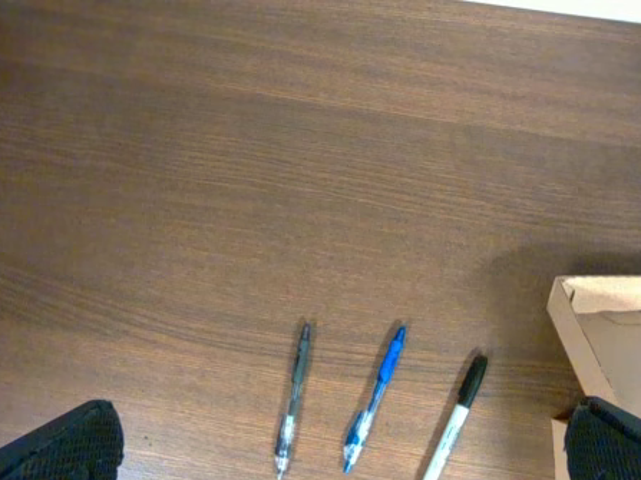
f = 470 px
Horizontal direction the grey pen at [288, 420] must be moved in the image to align with the gripper: right.
The vertical direction in the image that takes the gripper away from the blue pen at [359, 432] is up.
